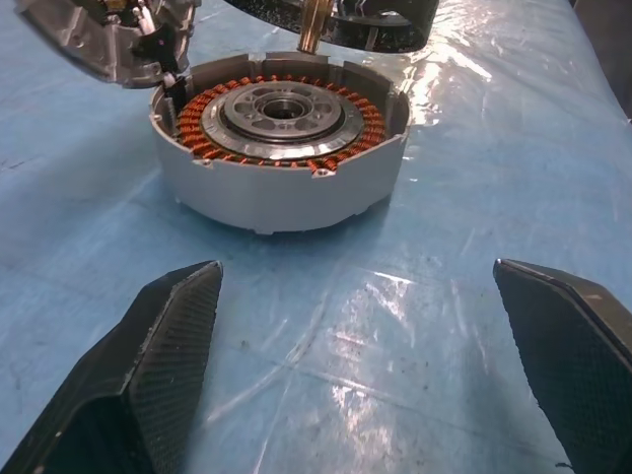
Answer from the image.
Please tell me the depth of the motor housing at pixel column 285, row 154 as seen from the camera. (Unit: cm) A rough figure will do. 13
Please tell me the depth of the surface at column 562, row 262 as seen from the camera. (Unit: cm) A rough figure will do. 14
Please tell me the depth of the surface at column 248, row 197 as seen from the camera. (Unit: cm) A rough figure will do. 12
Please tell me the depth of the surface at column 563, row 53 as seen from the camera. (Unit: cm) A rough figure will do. 31
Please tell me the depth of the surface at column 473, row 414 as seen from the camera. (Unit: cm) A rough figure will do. 10
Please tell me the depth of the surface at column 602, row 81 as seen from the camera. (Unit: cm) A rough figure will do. 28
